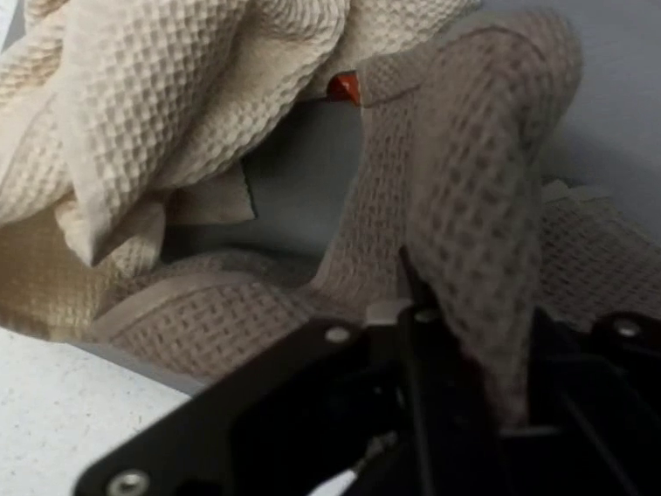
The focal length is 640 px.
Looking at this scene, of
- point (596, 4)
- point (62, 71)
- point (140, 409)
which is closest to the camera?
point (62, 71)

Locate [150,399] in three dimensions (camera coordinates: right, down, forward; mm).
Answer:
(-103, 87, 369)

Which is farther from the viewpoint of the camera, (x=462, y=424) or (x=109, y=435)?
(x=109, y=435)

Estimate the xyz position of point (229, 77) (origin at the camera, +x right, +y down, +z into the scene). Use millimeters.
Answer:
(-38, -64, 236)

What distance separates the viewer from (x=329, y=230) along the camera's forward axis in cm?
31.4

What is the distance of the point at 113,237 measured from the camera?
21.7 centimetres

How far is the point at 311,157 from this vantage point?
298mm

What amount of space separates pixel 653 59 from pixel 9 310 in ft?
0.958

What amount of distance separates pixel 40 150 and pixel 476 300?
14.9 cm

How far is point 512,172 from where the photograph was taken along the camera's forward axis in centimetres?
12.6

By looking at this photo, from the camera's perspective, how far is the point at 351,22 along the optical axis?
251 mm

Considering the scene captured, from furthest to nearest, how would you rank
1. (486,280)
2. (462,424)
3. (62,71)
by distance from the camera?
(62,71)
(486,280)
(462,424)

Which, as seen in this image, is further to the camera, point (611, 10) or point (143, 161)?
point (611, 10)

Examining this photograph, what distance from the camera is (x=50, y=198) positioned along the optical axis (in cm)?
20.7

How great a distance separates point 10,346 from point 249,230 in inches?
6.09

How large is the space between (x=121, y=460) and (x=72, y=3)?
176mm

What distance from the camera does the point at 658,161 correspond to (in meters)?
0.298

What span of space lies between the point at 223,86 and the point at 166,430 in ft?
0.544

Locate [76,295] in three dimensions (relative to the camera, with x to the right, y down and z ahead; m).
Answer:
(-0.113, 0.021, 0.284)

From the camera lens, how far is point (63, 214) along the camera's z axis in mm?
212

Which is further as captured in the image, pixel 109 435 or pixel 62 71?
pixel 109 435

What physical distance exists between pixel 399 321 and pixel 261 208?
0.640ft

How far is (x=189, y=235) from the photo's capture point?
31.5cm
